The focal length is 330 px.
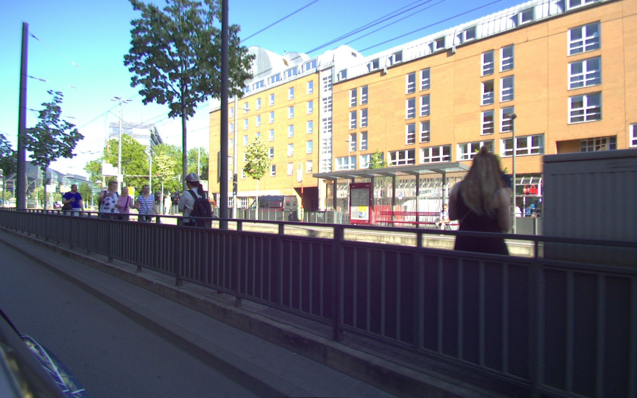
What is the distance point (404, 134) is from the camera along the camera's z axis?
36910mm

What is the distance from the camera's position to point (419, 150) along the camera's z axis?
117ft

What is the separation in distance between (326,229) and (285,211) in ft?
17.6

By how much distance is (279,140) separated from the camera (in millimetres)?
50830

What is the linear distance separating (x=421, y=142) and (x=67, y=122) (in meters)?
30.8

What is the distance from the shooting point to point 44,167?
14.0 m

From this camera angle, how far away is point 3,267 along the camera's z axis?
759cm

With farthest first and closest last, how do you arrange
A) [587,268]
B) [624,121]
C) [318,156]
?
[318,156]
[624,121]
[587,268]

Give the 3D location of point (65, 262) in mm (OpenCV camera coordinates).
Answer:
(-5629, 1432, 7500)

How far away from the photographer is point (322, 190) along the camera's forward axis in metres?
45.3

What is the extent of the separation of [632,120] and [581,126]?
2.97 metres

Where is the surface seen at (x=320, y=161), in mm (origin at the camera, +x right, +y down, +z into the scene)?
(915, -4788, 45229)

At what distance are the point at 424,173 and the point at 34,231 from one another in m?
15.1

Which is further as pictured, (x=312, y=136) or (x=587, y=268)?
(x=312, y=136)

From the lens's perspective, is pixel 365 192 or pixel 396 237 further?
pixel 365 192

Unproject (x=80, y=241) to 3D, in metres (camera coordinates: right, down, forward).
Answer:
(-5.51, 0.99, 7.81)

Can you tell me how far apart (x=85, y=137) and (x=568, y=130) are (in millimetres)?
33688

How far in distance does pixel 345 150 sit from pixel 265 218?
130ft

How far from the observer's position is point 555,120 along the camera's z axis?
90.9ft

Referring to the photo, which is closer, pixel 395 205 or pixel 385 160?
pixel 395 205

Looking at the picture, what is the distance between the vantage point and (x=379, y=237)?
498 inches

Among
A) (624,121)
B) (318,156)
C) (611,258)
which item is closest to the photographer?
(611,258)

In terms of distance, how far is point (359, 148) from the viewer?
4089 cm
